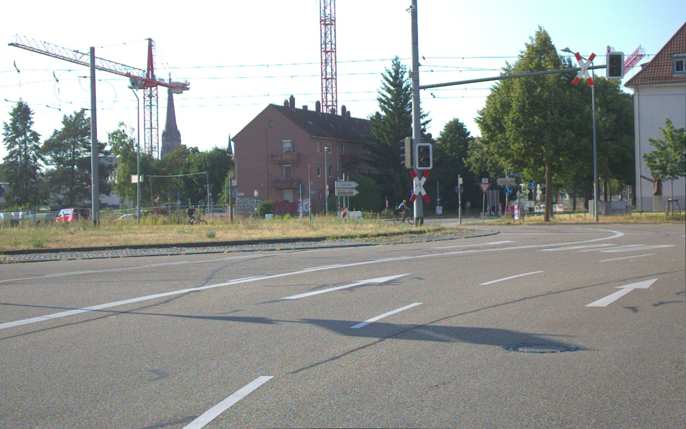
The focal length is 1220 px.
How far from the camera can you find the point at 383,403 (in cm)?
889

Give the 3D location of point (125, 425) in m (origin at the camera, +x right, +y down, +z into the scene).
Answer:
(-1.42, 1.41, 8.09)

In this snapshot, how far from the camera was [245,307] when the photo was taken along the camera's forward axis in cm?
1639

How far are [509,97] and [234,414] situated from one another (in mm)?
69590

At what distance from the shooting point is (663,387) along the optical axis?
31.5 ft

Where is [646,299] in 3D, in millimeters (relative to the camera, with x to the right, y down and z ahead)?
(4249, 1234, 17004)

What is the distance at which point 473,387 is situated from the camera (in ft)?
31.5

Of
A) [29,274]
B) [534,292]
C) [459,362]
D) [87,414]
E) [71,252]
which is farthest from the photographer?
[71,252]

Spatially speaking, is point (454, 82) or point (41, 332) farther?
point (454, 82)

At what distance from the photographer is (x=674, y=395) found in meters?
9.20

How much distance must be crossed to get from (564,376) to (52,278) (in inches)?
533

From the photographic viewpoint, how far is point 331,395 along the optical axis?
9254mm

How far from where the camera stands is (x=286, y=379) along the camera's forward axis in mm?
10141

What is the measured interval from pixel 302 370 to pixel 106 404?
2.22 m

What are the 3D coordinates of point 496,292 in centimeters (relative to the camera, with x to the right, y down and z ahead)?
(232, 122, 1822)

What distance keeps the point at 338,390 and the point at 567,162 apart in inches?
2649

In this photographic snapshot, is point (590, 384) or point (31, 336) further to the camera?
point (31, 336)

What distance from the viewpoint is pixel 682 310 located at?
1550 cm

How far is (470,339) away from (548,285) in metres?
6.71

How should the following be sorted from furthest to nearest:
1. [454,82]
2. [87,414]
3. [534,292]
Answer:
[454,82]
[534,292]
[87,414]

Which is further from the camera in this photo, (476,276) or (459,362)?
(476,276)

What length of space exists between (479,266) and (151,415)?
16.2 m

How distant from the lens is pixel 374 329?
548 inches
